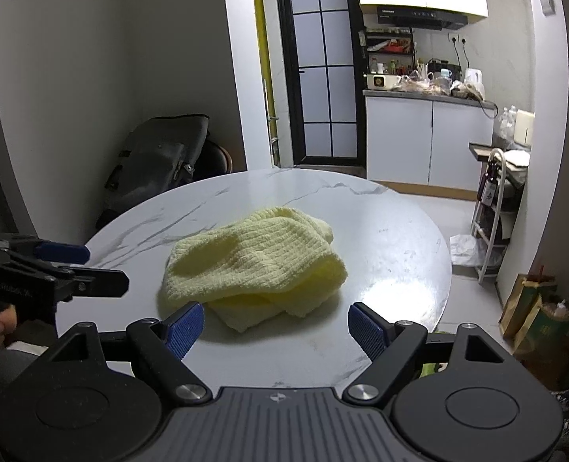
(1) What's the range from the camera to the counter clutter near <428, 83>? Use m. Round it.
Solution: 1.72m.
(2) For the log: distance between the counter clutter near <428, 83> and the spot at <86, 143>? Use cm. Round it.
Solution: 208cm.
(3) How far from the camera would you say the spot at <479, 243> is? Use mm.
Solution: 1256mm.
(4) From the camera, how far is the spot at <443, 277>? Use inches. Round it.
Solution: 12in.
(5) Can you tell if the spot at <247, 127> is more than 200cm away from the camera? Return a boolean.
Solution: False
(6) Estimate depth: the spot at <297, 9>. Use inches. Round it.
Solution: 81in.
